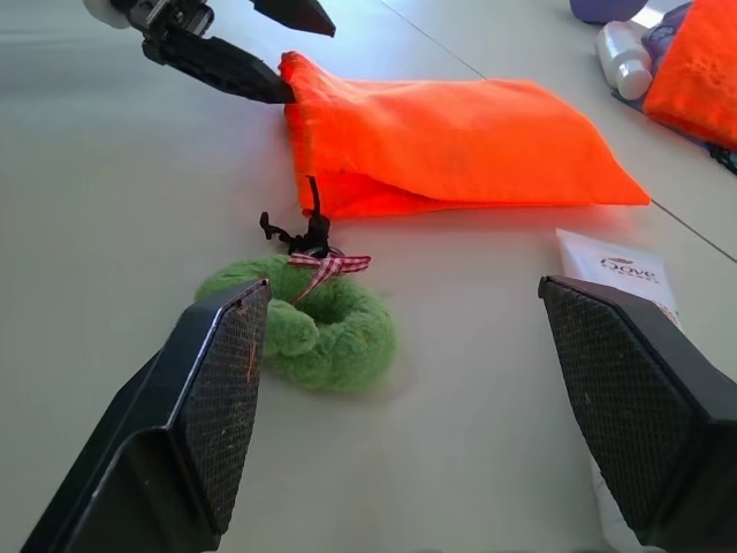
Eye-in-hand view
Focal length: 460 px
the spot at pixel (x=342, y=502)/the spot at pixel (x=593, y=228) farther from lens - The spot at pixel (x=593, y=228)
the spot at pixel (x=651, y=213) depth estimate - 27.8 cm
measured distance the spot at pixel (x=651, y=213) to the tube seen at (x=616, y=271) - 8.4 cm
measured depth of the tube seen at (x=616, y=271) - 22.3 cm
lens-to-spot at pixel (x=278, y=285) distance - 16.9 cm
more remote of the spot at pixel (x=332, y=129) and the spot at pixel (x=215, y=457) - The spot at pixel (x=332, y=129)
